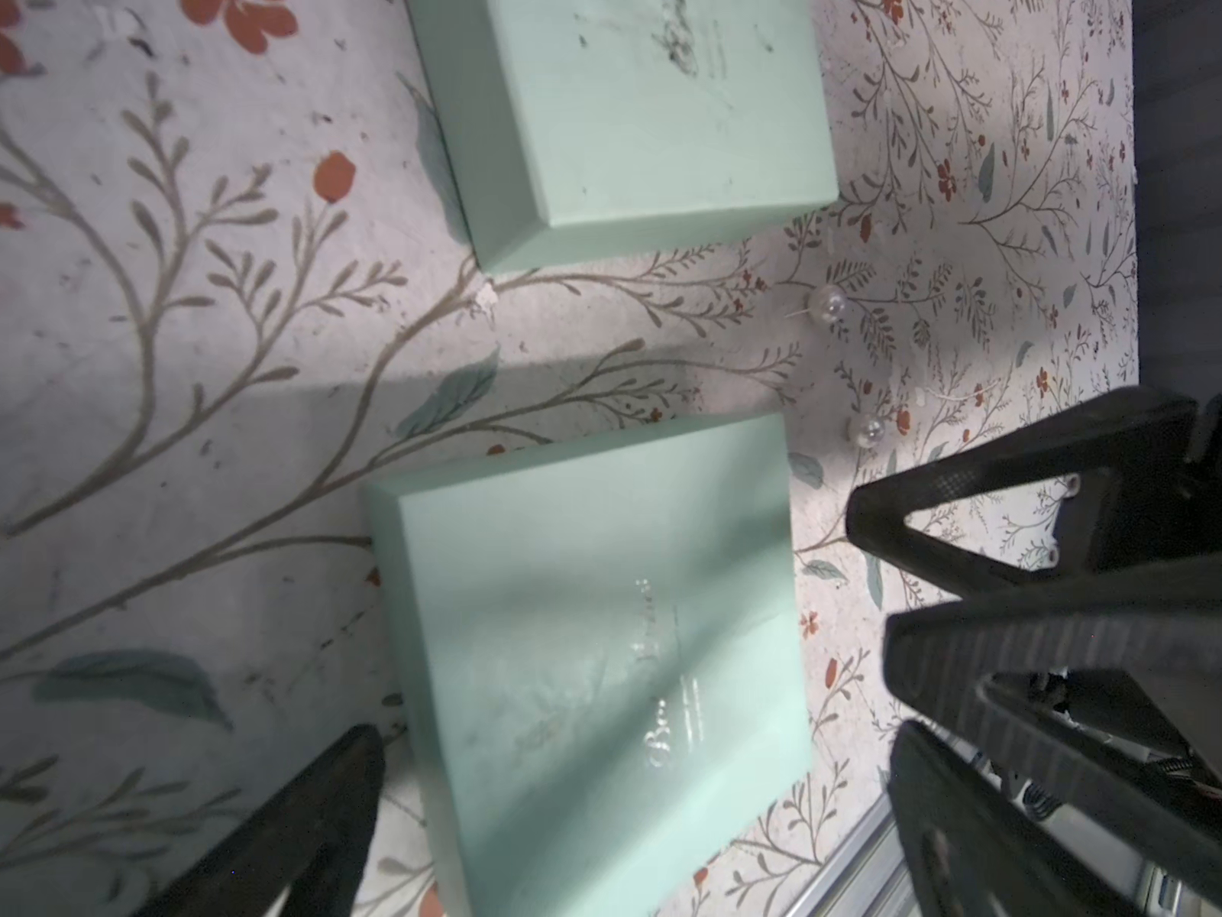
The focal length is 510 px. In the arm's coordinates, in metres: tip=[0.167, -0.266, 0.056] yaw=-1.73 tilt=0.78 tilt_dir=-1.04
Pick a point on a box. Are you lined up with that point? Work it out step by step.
Box: at (599, 636)
Where the gripper would land if it went straight down: (615, 737)
Error right in the image ≈ -0.004 m
Error up in the image ≈ 0.020 m
Image right, in the arm's axes = (cos(yaw), sin(yaw)) = (cos(-1.73), sin(-1.73)) = (-0.159, -0.987)
Image up, in the arm's axes = (-sin(yaw), cos(yaw)) = (0.987, -0.159)
Move = error right × image right + error up × image up = -0.004 × (-0.159, -0.987) + 0.020 × (0.987, -0.159) = (0.020, 0.001) m
New position = tip + move = (0.167, -0.266) + (0.020, 0.001) = (0.187, -0.265) m
Distance to move = √(0.020² + 0.001²) = 0.02002 m
Lined up (within 0.02 m)? 0.02002 ≥ 0.02, so no
